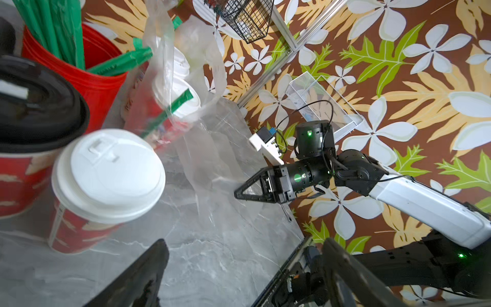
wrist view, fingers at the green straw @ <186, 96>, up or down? Up, in the image.
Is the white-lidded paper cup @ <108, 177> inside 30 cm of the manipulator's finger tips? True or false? True
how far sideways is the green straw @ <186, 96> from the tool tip Should be 8.3 cm left.
